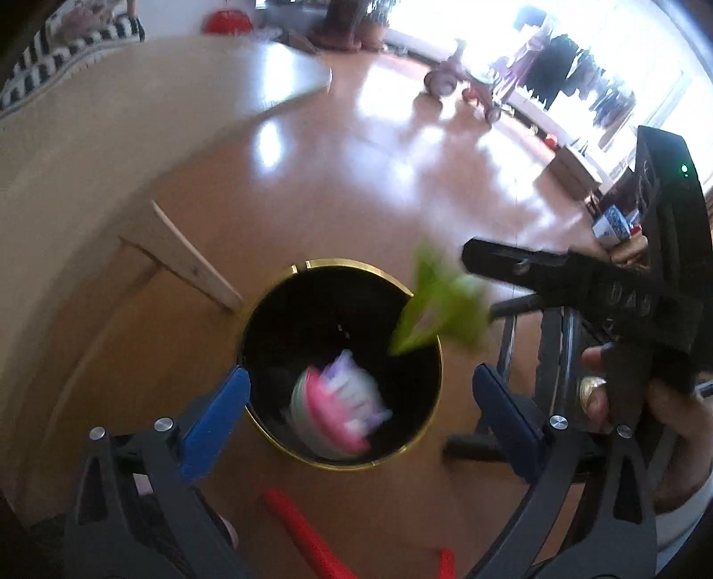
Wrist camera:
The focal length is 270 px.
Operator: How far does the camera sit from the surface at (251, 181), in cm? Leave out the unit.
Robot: 72.1
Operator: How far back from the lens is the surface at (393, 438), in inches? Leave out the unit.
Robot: 12.4
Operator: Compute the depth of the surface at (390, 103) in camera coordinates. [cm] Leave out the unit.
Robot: 127.1
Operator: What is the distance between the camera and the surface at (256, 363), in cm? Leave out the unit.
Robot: 32.1
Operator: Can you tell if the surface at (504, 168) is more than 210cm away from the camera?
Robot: no
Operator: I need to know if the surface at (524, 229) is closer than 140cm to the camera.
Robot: yes
